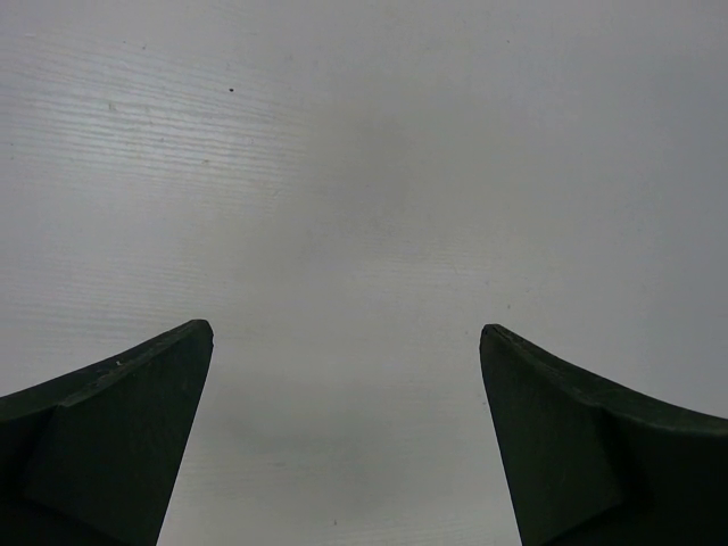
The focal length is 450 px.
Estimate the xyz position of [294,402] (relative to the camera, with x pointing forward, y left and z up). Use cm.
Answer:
(28.4, 4.2, -7.8)

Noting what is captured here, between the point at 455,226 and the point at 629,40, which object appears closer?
the point at 455,226

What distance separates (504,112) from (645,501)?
0.311 meters

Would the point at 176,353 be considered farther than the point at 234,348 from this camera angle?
No

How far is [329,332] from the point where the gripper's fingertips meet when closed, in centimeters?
14.3

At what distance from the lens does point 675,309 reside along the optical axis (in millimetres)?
373

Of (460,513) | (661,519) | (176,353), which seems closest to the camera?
(661,519)

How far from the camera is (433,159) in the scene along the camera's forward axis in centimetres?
31.0

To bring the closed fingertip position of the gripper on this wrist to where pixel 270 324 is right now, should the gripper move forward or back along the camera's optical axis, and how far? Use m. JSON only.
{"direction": "forward", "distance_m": 0.130}

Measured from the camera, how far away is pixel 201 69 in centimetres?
26.7

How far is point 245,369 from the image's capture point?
0.905 feet

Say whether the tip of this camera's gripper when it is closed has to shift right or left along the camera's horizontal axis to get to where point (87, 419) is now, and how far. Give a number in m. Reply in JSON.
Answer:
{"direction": "left", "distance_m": 0.046}

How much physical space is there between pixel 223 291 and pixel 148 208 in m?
0.065

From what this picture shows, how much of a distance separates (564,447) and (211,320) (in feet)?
0.736

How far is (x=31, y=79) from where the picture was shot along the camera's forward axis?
24.2 centimetres

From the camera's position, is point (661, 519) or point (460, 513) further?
point (460, 513)

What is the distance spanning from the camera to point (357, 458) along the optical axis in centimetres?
29.7

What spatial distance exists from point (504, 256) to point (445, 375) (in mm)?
97

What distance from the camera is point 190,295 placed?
26.6 centimetres

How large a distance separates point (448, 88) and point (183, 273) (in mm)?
219

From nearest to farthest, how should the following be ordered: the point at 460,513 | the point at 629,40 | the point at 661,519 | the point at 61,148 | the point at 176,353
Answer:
1. the point at 661,519
2. the point at 176,353
3. the point at 61,148
4. the point at 460,513
5. the point at 629,40

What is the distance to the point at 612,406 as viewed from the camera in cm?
7.8

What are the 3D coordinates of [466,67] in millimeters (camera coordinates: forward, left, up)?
(317, -77, 152)

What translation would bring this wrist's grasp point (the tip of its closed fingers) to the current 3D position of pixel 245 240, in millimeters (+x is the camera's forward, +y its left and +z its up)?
(125, 65, 41)

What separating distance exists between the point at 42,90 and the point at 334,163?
16.9 cm

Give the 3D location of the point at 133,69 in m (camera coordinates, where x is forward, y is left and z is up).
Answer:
(0.256, 0.132, 0.122)

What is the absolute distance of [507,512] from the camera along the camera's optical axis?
1.081 feet
